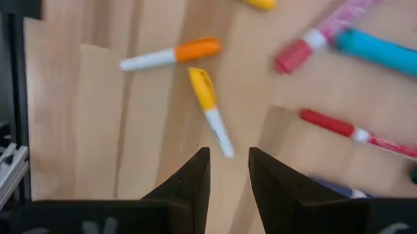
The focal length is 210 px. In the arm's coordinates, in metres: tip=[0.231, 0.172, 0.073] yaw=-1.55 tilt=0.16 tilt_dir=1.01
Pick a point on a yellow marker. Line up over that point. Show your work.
Yellow marker: at (210, 111)
Where the gripper would land: (233, 115)
Gap right in the image: about -0.020 m
Gap up in the image: about 0.004 m
Image right, in the arm's axes = (cos(yaw), sin(yaw)) = (cos(-1.55), sin(-1.55)) = (0.021, -1.000)
Image up, in the arm's axes = (-sin(yaw), cos(yaw)) = (1.000, 0.021)
Move = gap right * image right + gap up * image up = -0.020 * (0.021, -1.000) + 0.004 * (1.000, 0.021) = (0.004, 0.020) m
Goal = tip + move = (0.231, 0.172) + (0.004, 0.020) = (0.235, 0.192) m
Distance to move = sqrt(0.004^2 + 0.020^2) = 0.02040 m
Lined up to begin with (within 0.02 m)? 0.02040 >= 0.02, so no
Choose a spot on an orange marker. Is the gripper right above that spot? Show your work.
Orange marker: at (170, 55)
Where the gripper would land: (233, 115)
Gap right in the image: about -0.052 m
Gap up in the image: about 0.050 m
Image right, in the arm's axes = (cos(yaw), sin(yaw)) = (cos(-1.55), sin(-1.55)) = (0.021, -1.000)
Image up, in the arm's axes = (-sin(yaw), cos(yaw)) = (1.000, 0.021)
Move = gap right * image right + gap up * image up = -0.052 * (0.021, -1.000) + 0.050 * (1.000, 0.021) = (0.049, 0.053) m
Goal = tip + move = (0.231, 0.172) + (0.049, 0.053) = (0.280, 0.225) m
Distance to move = sqrt(0.049^2 + 0.053^2) = 0.072 m
Lined up (within 0.02 m)? 0.072 >= 0.02, so no
